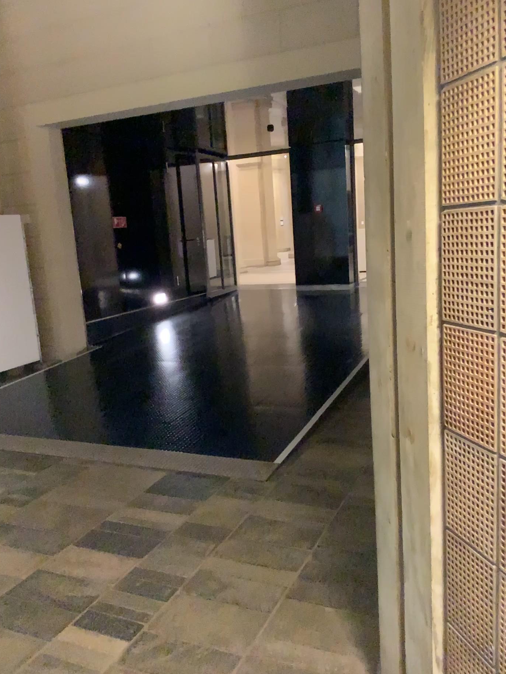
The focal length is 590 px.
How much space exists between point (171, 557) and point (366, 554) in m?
0.94

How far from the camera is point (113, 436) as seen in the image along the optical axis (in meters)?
4.97

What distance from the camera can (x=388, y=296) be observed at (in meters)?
1.54

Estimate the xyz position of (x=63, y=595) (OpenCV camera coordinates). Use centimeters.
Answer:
(-84, 115, 262)

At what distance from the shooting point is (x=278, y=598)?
2494mm

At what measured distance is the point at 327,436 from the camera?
14.5 ft

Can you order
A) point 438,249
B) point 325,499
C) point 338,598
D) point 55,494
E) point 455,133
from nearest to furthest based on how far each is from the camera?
point 455,133 → point 438,249 → point 338,598 → point 325,499 → point 55,494

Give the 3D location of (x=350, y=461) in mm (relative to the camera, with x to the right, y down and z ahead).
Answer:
(649, 830, 3930)

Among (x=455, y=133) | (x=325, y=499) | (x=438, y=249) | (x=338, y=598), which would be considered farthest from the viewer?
(x=325, y=499)

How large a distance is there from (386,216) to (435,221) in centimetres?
21

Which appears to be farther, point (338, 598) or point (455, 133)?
point (338, 598)

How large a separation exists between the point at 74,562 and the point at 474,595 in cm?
214

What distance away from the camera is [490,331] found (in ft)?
3.85

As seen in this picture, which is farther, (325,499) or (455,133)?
(325,499)

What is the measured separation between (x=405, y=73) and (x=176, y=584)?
2.26 meters

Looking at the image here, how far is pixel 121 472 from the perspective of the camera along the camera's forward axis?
13.1 ft

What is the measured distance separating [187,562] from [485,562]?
183 centimetres

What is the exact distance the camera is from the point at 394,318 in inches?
60.1

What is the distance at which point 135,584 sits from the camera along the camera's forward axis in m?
2.66

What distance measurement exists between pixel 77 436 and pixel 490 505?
420cm

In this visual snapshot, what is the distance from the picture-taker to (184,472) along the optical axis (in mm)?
3904

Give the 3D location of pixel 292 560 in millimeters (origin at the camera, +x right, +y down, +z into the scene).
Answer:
(185, 1054, 2781)
